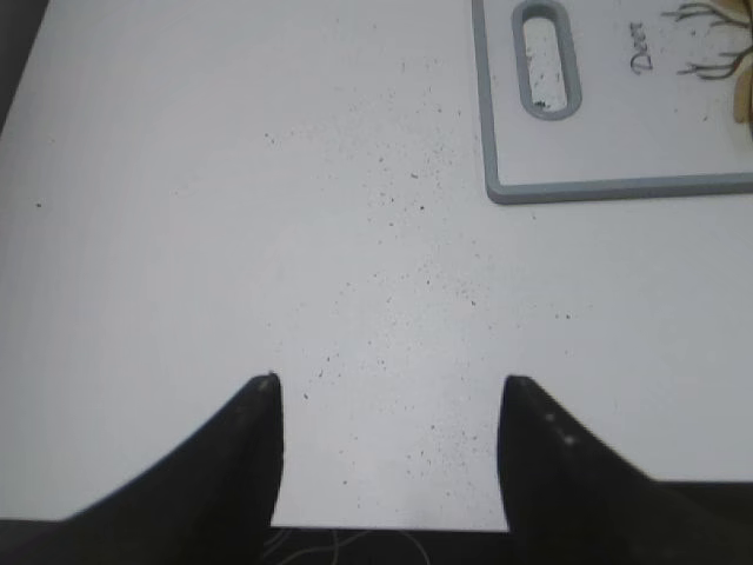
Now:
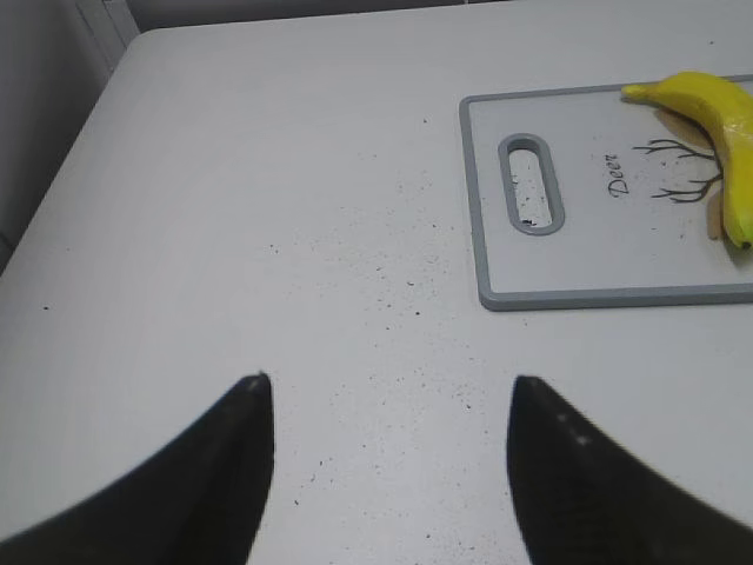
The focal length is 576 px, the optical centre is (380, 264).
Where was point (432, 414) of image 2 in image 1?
[437, 311]
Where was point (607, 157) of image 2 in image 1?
[632, 25]
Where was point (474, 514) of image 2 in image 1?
[477, 406]
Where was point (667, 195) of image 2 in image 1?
[694, 71]
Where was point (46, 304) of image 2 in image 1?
[36, 200]
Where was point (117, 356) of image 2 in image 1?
[116, 254]
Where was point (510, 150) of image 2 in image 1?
[525, 17]
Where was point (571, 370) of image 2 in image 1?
[578, 265]
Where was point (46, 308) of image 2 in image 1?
[37, 205]
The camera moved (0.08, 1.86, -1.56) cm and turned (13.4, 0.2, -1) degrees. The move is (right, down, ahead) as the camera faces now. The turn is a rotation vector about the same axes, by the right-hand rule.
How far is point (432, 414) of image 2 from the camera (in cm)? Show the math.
Same point in image 1: (437, 311)
Lens distortion: small
Corrected for the turn = (437, 311) rotated by (-13.4, -0.2, 1) degrees = (436, 453)
Disparity in y = 453 - 414 = 39 px
Pixels from centre = 453 - 264 = 189 px
Depth = (focal length · move down - pixels from centre · move ahead) / disparity = (576 · 1.86 - 189 · (-1.56)) / 39 = (1071.36 - (-294.84)) / 39 = 1366.2 / 39 = 35.0 cm
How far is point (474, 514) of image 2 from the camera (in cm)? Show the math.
Same point in image 1: (477, 406)
Lens distortion: small
Corrected for the turn = (477, 406) rotated by (-13.4, -0.2, 1) degrees = (480, 562)
Disparity in y = 562 - 514 = 48 px
Pixels from centre = 562 - 264 = 298 px
Depth = (focal length · move down - pixels from centre · move ahead) / disparity = (576 · 1.86 - 298 · (-1.56)) / 48 = (1071.36 - (-464.88)) / 48 = 1536.24 / 48 = 32.0 cm
